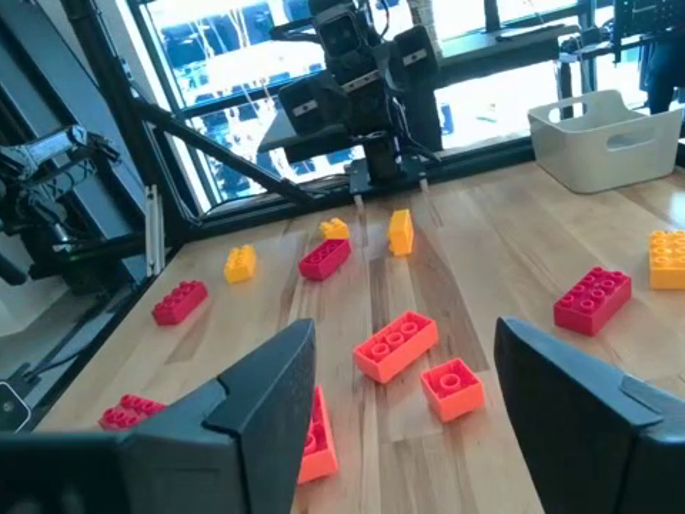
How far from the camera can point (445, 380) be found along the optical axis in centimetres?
31.3

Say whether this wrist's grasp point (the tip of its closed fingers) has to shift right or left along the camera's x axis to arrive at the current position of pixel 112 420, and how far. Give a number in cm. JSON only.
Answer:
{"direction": "left", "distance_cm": 19.9}

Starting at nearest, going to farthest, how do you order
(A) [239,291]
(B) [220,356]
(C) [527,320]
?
(C) [527,320]
(B) [220,356]
(A) [239,291]

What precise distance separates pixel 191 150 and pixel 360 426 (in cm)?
63.9

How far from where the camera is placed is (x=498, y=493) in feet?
0.819

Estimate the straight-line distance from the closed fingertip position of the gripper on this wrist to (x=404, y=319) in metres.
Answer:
0.284

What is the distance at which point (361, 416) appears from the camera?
33.0 centimetres

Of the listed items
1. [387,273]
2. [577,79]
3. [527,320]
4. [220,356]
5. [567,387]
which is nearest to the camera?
[567,387]

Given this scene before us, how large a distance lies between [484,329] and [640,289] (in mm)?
133

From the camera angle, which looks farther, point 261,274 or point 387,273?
point 261,274

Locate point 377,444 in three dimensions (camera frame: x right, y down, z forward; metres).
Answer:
(0.023, 0.123, 0.302)

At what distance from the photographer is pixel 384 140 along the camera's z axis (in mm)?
707

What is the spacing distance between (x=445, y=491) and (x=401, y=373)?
4.26 inches

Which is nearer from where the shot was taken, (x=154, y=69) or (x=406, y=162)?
(x=406, y=162)

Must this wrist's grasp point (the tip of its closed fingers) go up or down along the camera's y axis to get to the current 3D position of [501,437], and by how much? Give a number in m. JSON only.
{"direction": "down", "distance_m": 0.093}

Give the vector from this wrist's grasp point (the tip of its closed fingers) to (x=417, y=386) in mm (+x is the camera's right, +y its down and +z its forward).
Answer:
(40, 77, 232)

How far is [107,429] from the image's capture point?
373 millimetres

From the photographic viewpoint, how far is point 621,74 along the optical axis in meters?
2.876

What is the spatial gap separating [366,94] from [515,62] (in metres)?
0.655

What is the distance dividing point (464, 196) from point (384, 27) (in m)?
0.254

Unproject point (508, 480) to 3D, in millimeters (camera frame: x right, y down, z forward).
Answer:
(94, 126, 255)

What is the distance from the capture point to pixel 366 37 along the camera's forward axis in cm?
54.5

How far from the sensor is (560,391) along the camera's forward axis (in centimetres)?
7.4

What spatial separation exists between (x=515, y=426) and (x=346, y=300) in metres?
0.390

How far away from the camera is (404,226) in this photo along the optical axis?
0.542 meters

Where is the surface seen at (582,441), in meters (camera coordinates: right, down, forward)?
(0.036, 0.028, 0.068)

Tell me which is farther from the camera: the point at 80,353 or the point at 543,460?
the point at 80,353
